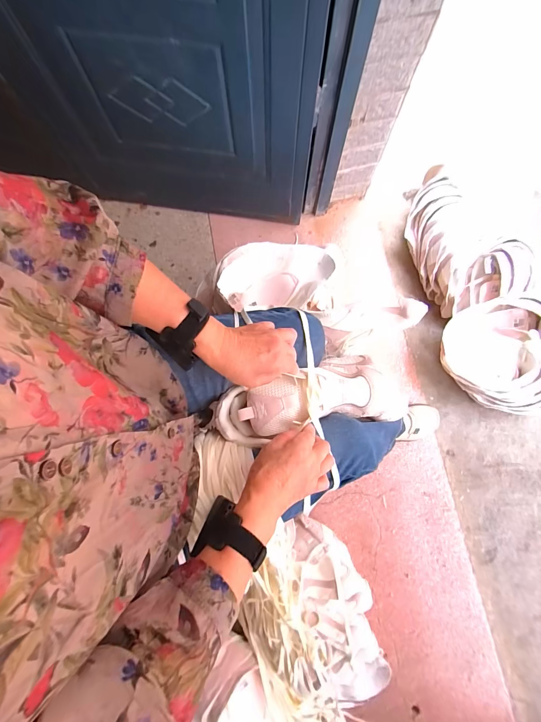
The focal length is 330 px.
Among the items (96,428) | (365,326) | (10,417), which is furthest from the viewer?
(365,326)

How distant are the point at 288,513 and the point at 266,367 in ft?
0.71

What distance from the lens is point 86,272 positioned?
0.909ft

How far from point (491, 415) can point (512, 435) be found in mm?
76

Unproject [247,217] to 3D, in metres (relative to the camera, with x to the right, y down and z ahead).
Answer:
(-0.070, -0.440, 1.002)

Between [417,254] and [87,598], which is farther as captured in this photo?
[417,254]

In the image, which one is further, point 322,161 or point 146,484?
point 322,161

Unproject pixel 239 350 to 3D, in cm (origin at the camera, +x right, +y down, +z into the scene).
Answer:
(-3.4, -1.1, 35.4)

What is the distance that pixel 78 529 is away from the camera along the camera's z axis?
20.6cm

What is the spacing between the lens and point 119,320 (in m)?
0.33

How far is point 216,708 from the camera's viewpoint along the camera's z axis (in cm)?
64.9

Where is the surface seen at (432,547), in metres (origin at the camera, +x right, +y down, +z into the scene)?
(0.411, 0.471, 0.826)

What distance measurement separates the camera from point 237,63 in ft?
1.84

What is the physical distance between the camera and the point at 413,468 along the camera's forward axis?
861 mm

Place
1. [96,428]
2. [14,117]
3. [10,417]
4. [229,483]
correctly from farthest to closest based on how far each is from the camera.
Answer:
1. [14,117]
2. [229,483]
3. [96,428]
4. [10,417]

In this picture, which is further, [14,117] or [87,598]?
[14,117]

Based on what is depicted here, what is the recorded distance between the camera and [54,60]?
0.60 metres

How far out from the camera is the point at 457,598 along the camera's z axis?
79.7 centimetres

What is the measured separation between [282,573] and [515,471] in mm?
693

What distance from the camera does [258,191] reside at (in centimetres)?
87.0

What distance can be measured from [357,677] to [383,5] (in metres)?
1.31

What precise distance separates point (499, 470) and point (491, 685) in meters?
0.49

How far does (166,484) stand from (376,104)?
0.87m
